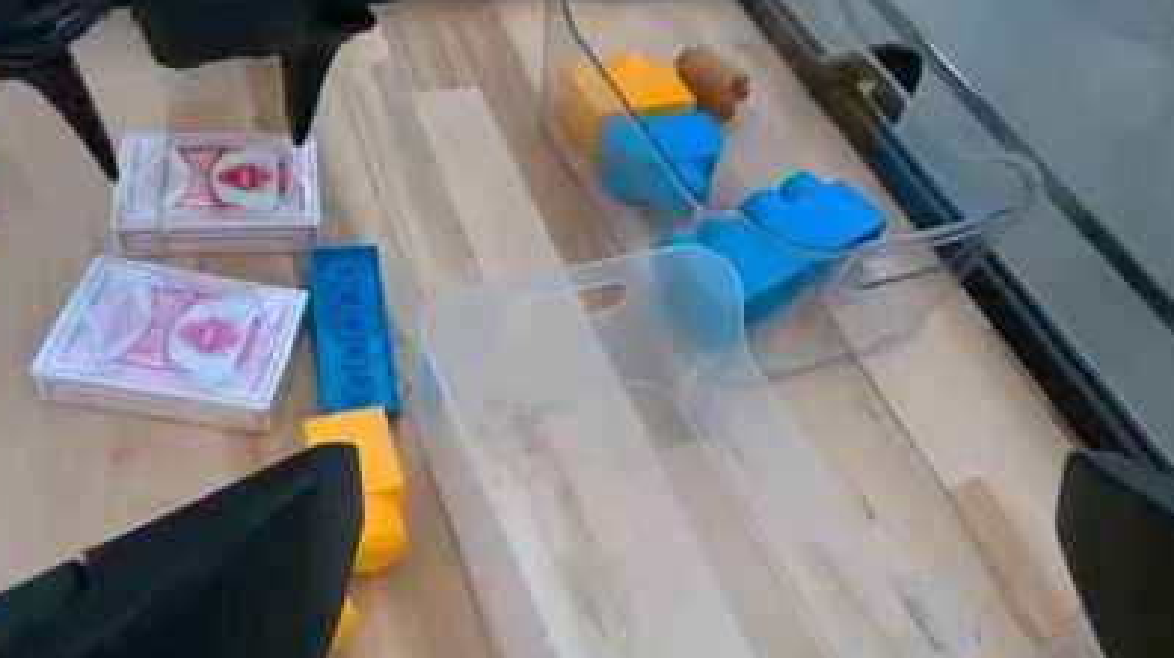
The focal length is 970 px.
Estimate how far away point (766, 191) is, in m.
0.532
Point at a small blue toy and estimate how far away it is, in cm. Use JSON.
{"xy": [635, 182], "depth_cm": 50.8}
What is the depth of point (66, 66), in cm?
37.4
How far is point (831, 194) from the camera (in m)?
0.536
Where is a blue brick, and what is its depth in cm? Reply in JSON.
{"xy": [360, 386], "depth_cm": 41.4}
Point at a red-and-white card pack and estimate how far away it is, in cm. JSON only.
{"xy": [173, 336], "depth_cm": 40.3}
